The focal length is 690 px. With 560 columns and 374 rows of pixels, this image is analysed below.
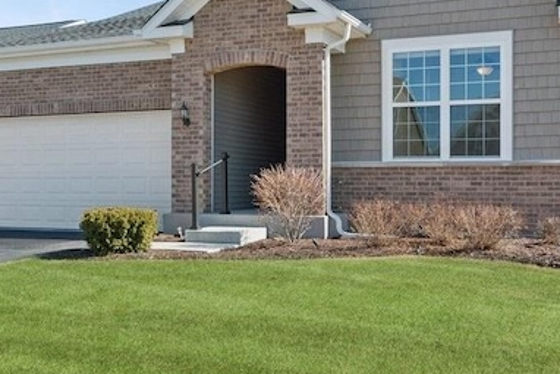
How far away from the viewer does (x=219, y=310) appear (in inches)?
267

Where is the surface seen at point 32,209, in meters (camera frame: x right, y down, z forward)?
(-5.44, 0.47, 15.45)

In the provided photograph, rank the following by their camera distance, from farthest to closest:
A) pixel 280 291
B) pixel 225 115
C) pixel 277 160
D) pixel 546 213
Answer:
1. pixel 277 160
2. pixel 225 115
3. pixel 546 213
4. pixel 280 291

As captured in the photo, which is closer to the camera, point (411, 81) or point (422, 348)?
point (422, 348)

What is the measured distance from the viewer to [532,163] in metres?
11.8

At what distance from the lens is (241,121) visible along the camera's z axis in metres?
14.7

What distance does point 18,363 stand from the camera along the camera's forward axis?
5.43 metres

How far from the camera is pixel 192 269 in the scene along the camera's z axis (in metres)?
8.76

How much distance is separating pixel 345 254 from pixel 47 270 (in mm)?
3979

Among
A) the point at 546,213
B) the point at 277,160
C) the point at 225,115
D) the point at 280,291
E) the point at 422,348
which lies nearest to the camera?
the point at 422,348

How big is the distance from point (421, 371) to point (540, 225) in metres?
7.58

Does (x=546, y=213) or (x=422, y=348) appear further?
(x=546, y=213)

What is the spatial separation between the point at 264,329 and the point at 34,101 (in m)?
10.7

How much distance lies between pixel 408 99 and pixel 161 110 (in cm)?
489

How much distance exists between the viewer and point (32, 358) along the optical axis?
5.53m

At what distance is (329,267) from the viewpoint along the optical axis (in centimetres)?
865

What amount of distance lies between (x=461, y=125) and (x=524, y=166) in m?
1.31

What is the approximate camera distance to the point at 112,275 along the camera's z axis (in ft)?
28.0

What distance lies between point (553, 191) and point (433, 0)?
158 inches

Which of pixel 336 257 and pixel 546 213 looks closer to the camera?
pixel 336 257

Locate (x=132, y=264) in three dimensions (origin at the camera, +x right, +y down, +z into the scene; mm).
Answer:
(-1924, 1008, 9193)

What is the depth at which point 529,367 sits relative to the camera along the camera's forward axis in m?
5.14

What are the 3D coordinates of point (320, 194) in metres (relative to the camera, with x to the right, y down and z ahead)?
(0.69, 0.12, 11.88)
